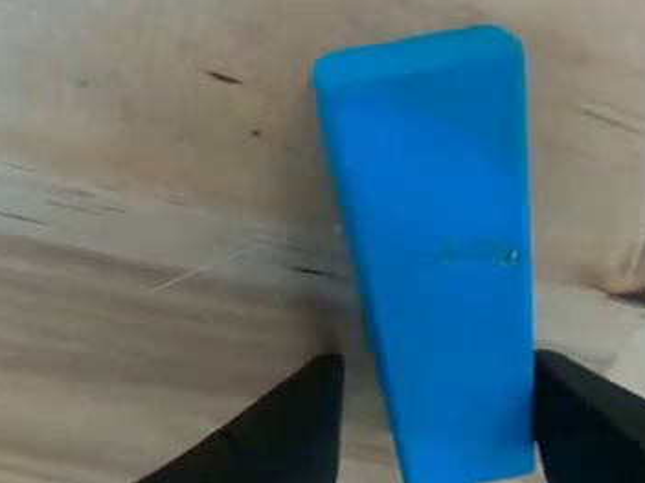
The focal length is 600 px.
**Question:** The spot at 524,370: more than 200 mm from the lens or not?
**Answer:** No.

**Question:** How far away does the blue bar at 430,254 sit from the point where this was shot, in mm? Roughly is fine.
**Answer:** 77

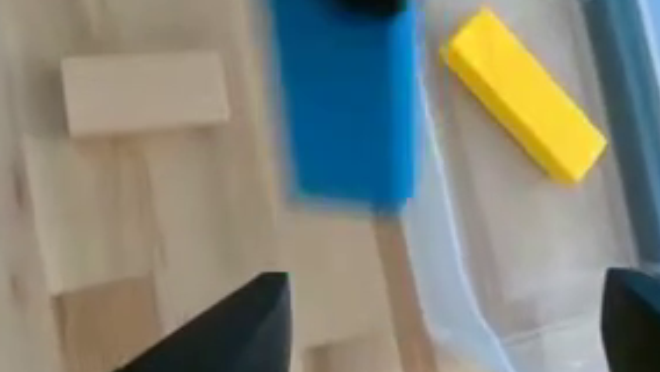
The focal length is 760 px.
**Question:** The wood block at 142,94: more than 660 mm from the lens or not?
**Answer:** No.

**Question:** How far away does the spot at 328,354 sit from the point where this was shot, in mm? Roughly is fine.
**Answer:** 325

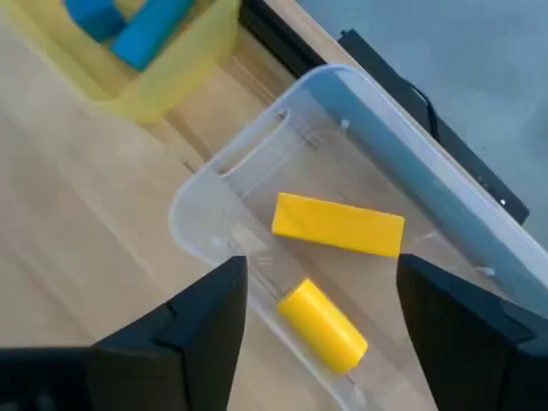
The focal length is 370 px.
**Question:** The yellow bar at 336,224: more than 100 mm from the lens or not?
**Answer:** Yes.

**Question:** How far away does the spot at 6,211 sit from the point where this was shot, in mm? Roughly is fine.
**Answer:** 293

